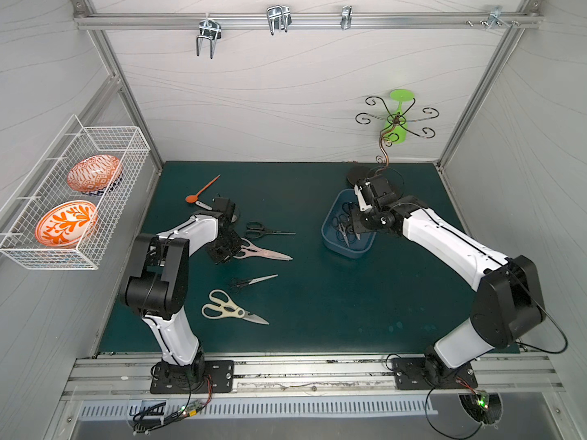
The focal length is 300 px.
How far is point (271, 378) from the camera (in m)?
0.765
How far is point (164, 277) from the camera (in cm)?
49.6
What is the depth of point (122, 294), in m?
0.494
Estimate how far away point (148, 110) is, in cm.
106.6
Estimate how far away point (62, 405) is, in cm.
72.3
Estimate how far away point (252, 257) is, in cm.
96.6
